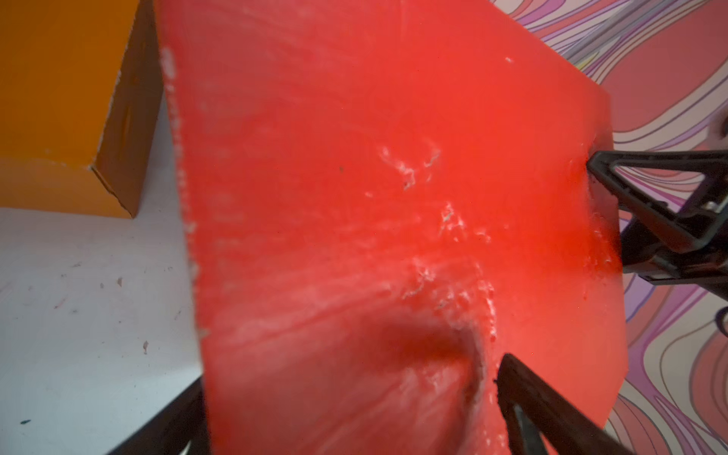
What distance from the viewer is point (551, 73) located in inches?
6.95

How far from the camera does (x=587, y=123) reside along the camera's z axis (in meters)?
0.207

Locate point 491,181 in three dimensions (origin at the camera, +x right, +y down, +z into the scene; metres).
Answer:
(0.061, -0.019, 0.123)

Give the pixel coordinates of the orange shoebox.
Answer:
(59,99)

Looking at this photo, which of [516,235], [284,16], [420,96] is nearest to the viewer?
[284,16]

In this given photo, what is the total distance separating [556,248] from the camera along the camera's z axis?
0.510 feet

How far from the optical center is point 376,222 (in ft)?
0.263

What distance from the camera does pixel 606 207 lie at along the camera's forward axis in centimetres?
22.1

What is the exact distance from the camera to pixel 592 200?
8.04 inches

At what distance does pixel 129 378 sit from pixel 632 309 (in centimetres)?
84.0

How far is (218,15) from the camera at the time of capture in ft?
0.191

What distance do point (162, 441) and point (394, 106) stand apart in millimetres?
108

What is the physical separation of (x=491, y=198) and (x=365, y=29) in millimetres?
85

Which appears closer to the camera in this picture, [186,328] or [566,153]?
[566,153]

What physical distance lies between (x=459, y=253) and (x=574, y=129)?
168mm

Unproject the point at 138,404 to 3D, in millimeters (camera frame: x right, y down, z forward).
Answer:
(-202, 151, 228)

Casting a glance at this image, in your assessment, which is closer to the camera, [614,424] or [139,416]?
[139,416]

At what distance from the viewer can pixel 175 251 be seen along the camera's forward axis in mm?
270
